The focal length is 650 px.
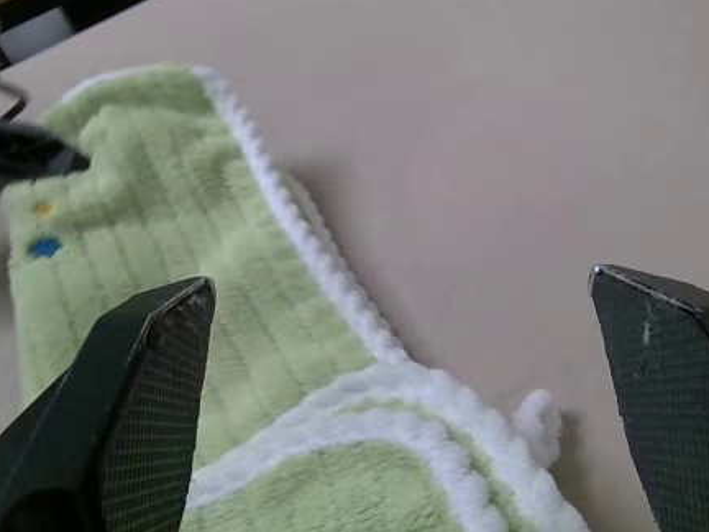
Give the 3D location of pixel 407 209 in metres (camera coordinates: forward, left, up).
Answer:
(0.256, -0.021, 0.023)

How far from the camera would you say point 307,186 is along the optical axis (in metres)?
0.291

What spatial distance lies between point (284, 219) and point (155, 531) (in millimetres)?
188

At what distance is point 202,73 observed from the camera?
306 millimetres

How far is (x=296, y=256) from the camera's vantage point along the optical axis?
9.62 inches

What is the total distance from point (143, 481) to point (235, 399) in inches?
5.48

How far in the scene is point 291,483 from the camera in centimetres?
15.9

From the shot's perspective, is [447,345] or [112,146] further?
[112,146]

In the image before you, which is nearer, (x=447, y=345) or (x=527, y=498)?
(x=527, y=498)

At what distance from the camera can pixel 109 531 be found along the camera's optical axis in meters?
0.061

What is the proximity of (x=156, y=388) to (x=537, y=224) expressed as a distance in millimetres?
179

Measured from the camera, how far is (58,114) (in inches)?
11.61

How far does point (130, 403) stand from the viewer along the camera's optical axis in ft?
0.219

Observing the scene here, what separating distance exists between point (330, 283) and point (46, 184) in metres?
0.137

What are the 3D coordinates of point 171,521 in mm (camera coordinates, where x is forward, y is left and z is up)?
(78, 22, -31)

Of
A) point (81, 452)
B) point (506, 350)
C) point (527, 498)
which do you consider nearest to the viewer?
point (81, 452)

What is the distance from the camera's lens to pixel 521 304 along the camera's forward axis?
0.205 metres

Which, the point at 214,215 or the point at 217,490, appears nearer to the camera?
the point at 217,490

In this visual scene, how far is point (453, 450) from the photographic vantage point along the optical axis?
14.7cm

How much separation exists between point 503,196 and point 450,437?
0.388ft

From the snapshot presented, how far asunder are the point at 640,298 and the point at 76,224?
23.2cm

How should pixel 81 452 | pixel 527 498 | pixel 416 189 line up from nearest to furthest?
pixel 81 452, pixel 527 498, pixel 416 189

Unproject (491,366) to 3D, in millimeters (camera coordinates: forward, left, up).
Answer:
(190, -40, -30)
